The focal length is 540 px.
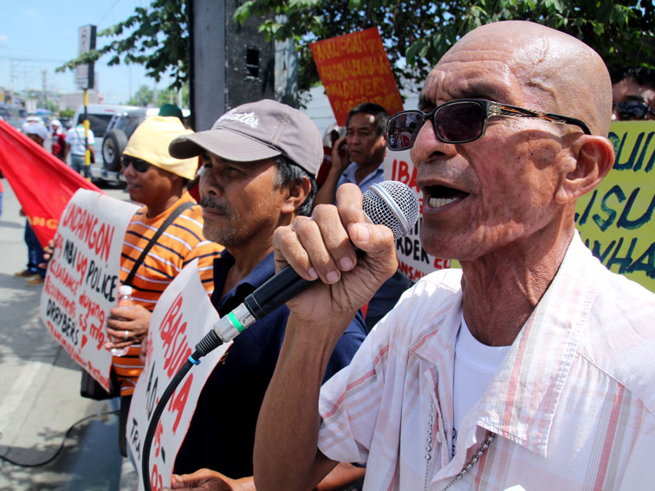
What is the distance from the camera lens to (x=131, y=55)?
792 cm

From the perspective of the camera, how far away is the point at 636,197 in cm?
215

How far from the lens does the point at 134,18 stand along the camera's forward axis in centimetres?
768

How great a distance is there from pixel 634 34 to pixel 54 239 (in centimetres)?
412

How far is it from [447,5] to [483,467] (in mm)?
4488

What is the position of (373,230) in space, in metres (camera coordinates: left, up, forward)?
(-0.09, 0.03, 1.00)

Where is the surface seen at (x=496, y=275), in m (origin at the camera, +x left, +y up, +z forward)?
(-0.36, -0.07, 1.15)

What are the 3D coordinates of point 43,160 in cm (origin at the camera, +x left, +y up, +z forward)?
(215, 64, 407)

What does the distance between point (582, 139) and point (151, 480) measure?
1.62 metres

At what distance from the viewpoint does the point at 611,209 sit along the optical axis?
2233 millimetres

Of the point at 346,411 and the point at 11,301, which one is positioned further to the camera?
the point at 11,301

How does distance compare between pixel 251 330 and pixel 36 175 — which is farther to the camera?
pixel 36 175

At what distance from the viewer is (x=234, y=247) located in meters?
2.10

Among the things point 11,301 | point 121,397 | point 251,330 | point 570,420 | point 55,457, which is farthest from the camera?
point 11,301

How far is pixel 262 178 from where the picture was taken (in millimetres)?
2067

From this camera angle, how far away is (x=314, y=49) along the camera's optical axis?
4.68 metres

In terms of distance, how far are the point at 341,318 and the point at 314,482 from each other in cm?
48

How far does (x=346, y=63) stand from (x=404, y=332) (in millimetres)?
3525

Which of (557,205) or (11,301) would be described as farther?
(11,301)

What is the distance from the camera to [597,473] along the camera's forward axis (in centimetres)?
87

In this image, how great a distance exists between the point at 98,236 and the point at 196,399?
1.90 metres

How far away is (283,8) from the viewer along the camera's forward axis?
4293 mm

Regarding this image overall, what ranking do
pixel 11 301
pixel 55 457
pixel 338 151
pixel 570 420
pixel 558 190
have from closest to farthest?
pixel 570 420
pixel 558 190
pixel 55 457
pixel 338 151
pixel 11 301
